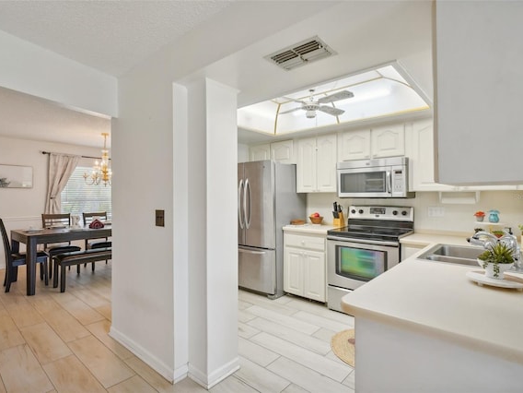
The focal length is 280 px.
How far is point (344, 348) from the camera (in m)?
2.42
